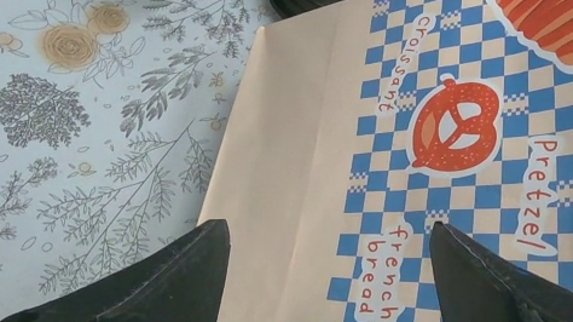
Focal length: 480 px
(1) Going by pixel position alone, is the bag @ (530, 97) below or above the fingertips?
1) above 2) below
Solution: 1
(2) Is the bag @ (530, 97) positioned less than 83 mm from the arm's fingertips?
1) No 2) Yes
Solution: 1
